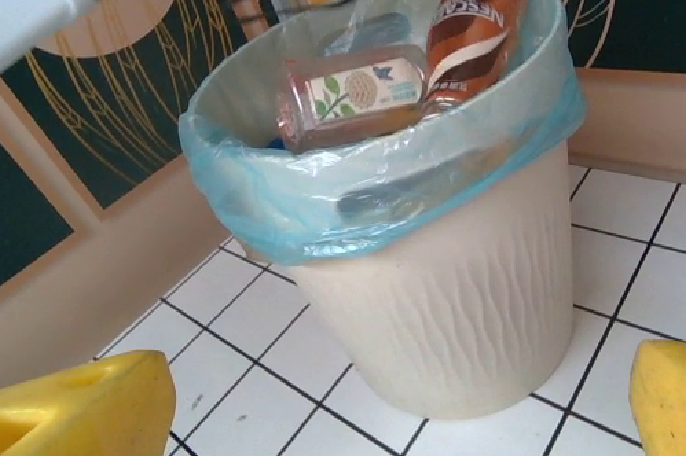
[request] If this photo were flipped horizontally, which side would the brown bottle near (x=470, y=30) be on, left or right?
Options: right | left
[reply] left
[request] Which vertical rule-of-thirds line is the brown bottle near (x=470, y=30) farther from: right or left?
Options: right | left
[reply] left
